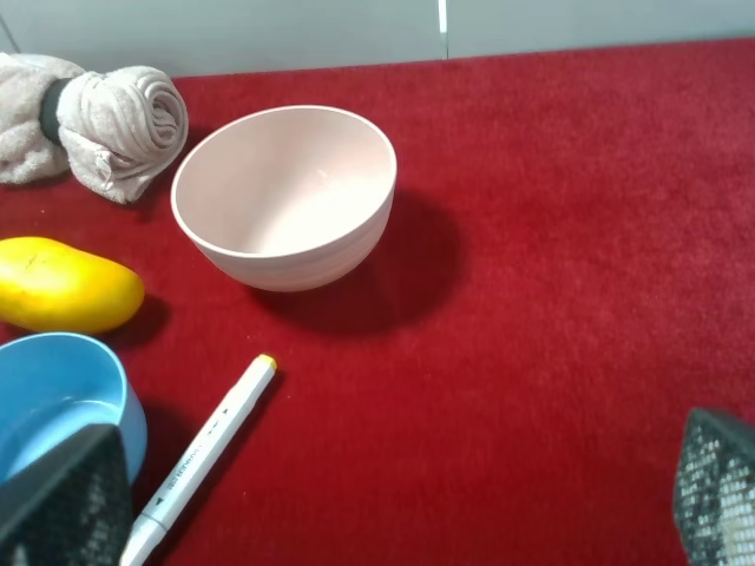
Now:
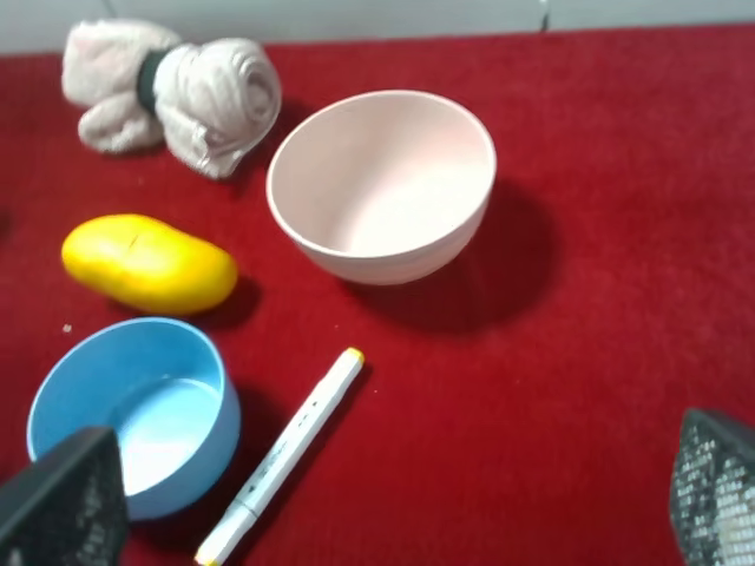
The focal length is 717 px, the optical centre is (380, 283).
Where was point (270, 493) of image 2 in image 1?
[180, 505]
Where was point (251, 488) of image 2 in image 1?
[159, 501]
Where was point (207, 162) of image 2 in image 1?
[111, 184]
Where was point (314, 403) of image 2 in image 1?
[224, 411]
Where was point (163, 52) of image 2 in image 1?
[66, 80]
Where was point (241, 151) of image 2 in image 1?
[148, 175]
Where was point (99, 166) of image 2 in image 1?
[2, 198]
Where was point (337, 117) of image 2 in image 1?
[242, 132]
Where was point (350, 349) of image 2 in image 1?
[262, 356]
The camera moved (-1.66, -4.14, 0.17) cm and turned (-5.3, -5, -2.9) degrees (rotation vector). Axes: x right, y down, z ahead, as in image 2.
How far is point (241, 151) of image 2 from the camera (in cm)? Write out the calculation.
In image 1: (148, 175)
Lens distortion: small
With the camera's turn undone = (148, 175) rotated by (5.3, 5, 2.9) degrees = (219, 99)
Shift in y = 99 − 151 = -52 px
Pixels from centre = 99 − 283 = -184 px
Depth = (focal length × move down − pixels from centre × move ahead) ÷ shift = (717 × (-4.14) − (-184) × 0.17) ÷ (-52) = (-2968.38 − (-31.28)) ÷ (-52) = -2937.1 ÷ (-52) = 56.5 cm
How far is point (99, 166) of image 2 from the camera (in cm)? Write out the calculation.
In image 1: (2, 198)
Lens distortion: small
With the camera's turn undone = (2, 198) rotated by (5.3, 5, 2.9) degrees = (80, 118)
Shift in y = 118 − 166 = -48 px
Pixels from centre = 118 − 283 = -165 px
Depth = (focal length × move down − pixels from centre × move ahead) ÷ shift = (717 × (-4.14) − (-165) × 0.17) ÷ (-48) = (-2968.38 − (-28.05)) ÷ (-48) = -2940.33 ÷ (-48) = 61.3 cm
